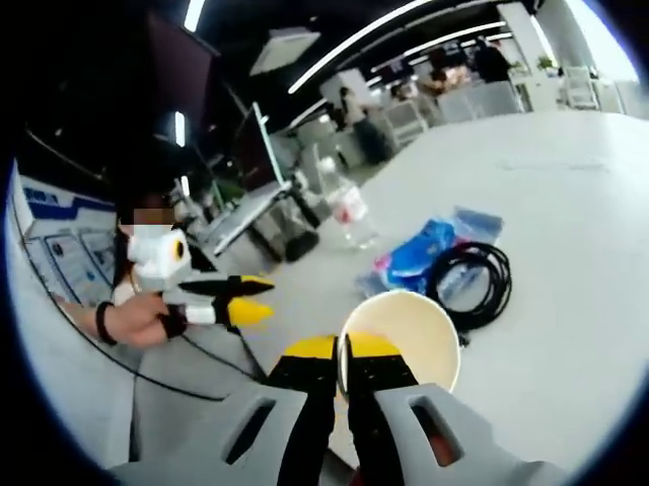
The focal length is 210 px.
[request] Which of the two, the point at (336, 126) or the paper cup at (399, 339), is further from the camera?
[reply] point at (336, 126)
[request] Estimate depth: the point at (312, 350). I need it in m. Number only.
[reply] 0.084
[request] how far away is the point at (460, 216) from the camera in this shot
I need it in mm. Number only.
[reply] 292
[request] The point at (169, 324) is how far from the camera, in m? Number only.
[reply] 0.203
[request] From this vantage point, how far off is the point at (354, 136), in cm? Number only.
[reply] 358.4
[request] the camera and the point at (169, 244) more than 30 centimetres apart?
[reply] no
